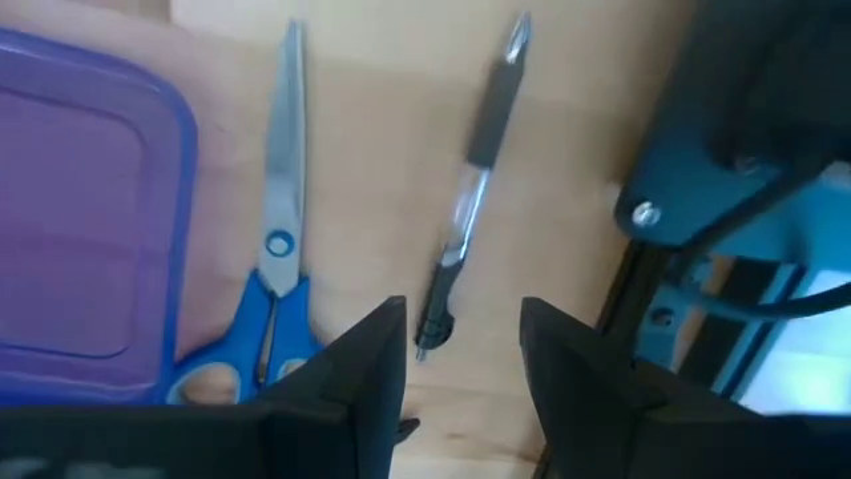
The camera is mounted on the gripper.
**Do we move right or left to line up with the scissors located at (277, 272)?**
left

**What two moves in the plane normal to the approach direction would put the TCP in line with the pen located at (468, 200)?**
right by 0.6 cm, up by 1.1 cm

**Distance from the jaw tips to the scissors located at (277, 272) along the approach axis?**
~6.1 cm

